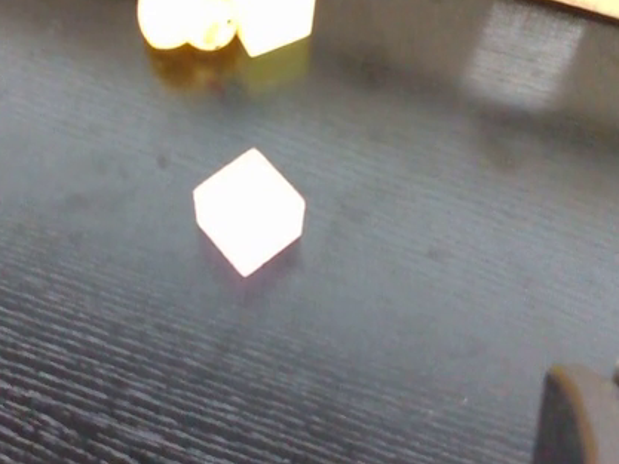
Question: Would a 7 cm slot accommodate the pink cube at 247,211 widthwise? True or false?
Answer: true

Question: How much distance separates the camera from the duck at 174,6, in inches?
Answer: 17.8 in

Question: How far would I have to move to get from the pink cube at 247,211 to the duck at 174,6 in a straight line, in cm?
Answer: 12.1 cm

